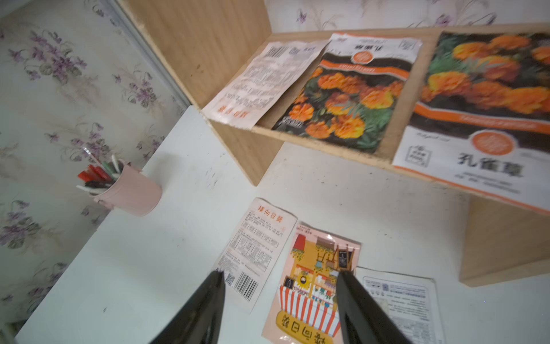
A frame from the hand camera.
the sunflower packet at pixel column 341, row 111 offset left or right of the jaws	2.5 inches right
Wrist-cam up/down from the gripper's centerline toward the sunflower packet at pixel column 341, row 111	up
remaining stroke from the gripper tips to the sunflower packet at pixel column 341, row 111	5.4 inches
